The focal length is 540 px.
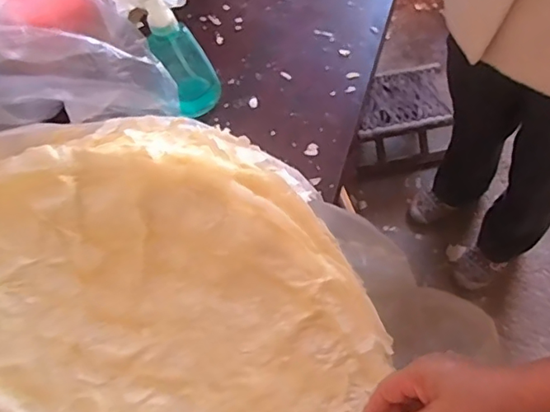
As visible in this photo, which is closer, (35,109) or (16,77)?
(16,77)

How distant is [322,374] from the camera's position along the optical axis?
48.5cm

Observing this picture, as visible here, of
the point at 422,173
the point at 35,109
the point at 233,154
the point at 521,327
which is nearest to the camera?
the point at 233,154

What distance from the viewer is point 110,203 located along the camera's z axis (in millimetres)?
562

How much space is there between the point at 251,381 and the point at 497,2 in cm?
49.3

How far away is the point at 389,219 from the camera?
5.008ft

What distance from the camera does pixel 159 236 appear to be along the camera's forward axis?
1.801 feet

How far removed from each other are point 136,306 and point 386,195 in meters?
1.098

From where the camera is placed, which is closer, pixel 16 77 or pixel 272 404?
pixel 272 404

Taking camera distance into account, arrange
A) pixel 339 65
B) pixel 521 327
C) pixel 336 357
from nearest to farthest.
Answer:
pixel 336 357
pixel 339 65
pixel 521 327

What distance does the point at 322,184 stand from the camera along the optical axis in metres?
0.680

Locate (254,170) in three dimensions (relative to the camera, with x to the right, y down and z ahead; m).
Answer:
(-0.019, -0.036, 0.547)

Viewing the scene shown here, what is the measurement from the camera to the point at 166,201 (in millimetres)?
548

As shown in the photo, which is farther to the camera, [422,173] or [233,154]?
[422,173]

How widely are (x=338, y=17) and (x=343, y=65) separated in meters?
0.095

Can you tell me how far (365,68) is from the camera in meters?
0.768

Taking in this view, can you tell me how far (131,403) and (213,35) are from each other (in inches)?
20.94

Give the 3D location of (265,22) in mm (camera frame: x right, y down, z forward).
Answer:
(-11, -282, 828)

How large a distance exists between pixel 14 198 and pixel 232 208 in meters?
0.226

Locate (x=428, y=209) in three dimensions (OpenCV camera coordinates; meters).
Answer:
(0.415, 0.010, 1.409)

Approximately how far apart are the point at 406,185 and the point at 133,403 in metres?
1.158

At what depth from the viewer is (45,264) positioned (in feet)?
1.874

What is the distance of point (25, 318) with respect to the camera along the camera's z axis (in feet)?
1.836
